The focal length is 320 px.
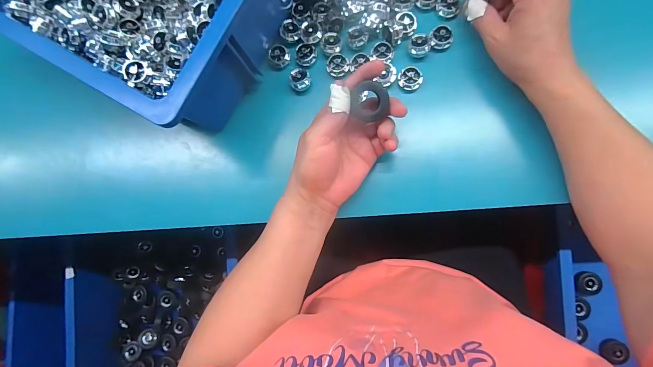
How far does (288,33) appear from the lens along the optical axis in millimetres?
374

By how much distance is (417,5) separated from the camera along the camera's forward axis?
0.368 metres

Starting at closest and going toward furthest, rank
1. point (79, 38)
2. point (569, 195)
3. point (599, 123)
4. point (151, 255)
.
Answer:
point (599, 123), point (569, 195), point (79, 38), point (151, 255)

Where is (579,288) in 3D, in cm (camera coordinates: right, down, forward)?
(40.5, 16.9, 50.7)

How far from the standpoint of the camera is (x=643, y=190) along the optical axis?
0.824 feet

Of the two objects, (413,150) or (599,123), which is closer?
(599,123)

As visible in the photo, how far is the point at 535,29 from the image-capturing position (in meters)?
0.285

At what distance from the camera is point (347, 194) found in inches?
12.80

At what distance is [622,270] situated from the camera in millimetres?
268

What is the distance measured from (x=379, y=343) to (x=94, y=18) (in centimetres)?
42.3

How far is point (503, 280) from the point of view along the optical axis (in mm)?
464

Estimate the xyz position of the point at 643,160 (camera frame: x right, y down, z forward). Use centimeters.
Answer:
(25.3, -1.8, 25.3)

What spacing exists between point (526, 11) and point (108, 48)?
0.411 metres

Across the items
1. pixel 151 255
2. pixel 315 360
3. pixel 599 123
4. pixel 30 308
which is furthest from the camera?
pixel 30 308

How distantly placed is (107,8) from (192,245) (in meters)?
0.388

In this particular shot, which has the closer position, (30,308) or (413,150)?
(413,150)

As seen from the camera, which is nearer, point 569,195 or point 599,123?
point 599,123

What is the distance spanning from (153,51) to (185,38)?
0.044m

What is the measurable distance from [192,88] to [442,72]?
0.257 meters

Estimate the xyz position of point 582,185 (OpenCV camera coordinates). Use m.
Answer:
(0.232, 0.002, 0.288)

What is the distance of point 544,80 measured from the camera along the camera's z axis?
0.291 meters

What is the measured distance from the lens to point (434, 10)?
36.5cm

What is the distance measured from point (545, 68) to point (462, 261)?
299 mm
